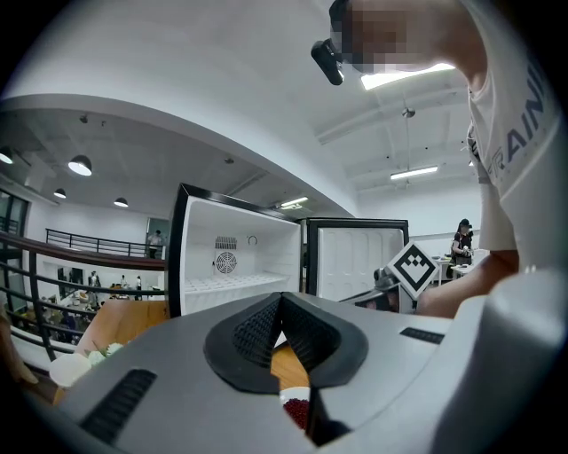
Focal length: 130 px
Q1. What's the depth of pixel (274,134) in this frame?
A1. around 168 centimeters

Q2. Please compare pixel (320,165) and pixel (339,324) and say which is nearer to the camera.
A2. pixel (339,324)

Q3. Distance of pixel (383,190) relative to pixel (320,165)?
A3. around 300 centimeters

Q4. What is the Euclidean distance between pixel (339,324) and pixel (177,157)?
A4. around 363 centimeters

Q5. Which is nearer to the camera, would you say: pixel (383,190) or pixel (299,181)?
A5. pixel (299,181)

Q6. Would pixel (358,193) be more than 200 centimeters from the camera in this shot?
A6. yes

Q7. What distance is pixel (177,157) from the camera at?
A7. around 235 centimeters

